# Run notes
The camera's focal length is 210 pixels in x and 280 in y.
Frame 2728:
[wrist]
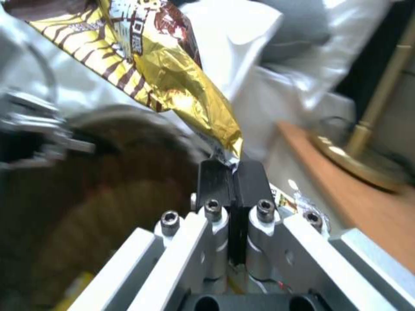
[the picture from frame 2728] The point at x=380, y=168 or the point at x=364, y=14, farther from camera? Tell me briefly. The point at x=364, y=14 lies farther out.
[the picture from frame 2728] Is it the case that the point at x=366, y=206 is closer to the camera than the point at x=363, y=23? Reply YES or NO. YES
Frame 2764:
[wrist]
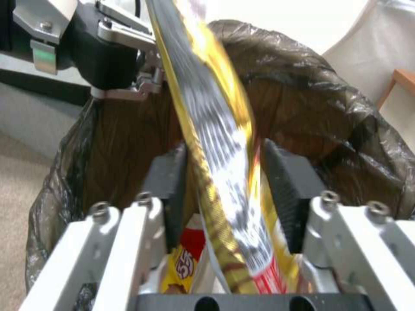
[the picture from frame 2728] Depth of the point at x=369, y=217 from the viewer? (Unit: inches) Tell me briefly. I'd say 12.5 inches.
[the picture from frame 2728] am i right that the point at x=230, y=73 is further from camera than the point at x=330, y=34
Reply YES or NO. NO
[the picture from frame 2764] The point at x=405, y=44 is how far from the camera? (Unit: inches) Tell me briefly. The depth is 15.3 inches.
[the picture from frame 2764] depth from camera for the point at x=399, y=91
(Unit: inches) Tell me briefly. Roughly 16.1 inches.
